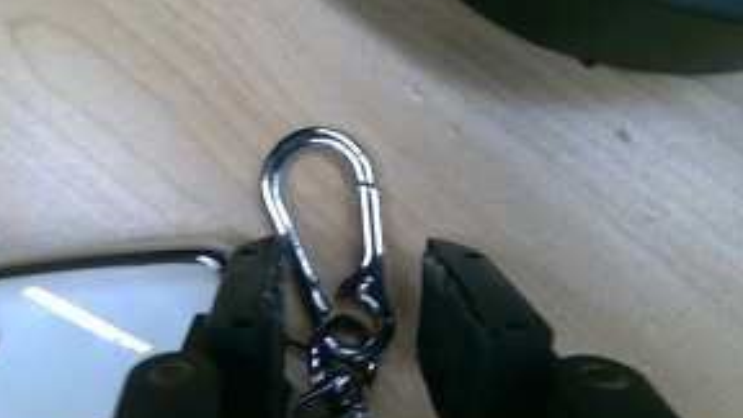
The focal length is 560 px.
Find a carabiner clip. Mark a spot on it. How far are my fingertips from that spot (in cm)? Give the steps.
Where the fingertips would meet: at (353, 298), depth ≈ 11.2 cm
Carabiner clip: at (365, 285), depth ≈ 11.3 cm
Forward = object depth - fingertip depth = 11.3 - 11.2 = 0.1 cm
Right of the fingertips ≈ 0.3 cm
Down from the fingertips ≈ -0.3 cm
Distance = √(forward² + right² + down²) = √(0.1² + 0.3² + (-0.3)²) = 0.4 cm
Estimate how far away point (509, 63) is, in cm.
10.9
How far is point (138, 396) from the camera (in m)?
0.066
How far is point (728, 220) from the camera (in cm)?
10.9
